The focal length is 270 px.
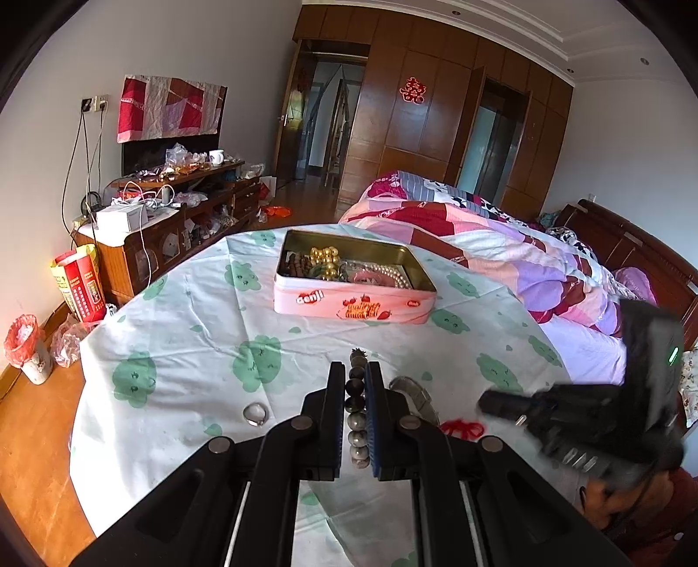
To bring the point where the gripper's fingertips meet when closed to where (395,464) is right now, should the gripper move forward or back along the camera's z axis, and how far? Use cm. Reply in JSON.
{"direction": "back", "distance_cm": 6.4}

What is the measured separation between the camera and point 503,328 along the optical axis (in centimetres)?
36.0

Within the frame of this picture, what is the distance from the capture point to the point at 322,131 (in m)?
3.788

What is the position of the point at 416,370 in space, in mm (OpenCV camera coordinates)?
(68, 74, 270)

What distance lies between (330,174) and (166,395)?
14.143 feet

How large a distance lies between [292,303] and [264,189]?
2.699 m

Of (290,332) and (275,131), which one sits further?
(275,131)

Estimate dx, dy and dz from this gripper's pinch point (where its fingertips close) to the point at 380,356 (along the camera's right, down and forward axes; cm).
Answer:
(3.0, 2.4, 14.9)

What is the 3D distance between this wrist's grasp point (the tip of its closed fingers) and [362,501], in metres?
0.103

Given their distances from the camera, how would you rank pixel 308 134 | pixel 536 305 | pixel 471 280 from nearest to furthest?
pixel 471 280
pixel 536 305
pixel 308 134

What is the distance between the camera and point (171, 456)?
0.130 m

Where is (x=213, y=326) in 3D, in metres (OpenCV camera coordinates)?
(-0.145, 0.027, 0.254)

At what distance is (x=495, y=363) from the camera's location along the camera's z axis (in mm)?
296

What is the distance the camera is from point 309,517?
0.417 feet

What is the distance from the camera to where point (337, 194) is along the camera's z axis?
11.311ft

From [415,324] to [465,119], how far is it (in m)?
3.155

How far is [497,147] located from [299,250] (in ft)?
12.621

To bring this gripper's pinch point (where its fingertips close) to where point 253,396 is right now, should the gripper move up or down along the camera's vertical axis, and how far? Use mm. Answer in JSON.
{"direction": "down", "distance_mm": 46}

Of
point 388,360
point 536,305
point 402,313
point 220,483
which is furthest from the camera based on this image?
point 536,305

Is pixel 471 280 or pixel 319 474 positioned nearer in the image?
pixel 319 474

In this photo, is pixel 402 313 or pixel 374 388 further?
pixel 402 313

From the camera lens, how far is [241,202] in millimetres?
1777

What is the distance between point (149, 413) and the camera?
0.147m

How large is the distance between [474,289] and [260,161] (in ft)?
9.468

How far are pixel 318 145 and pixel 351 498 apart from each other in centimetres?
475.7

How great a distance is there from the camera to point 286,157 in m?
3.181

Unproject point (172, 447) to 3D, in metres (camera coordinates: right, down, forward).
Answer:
(-0.126, 0.103, 0.136)
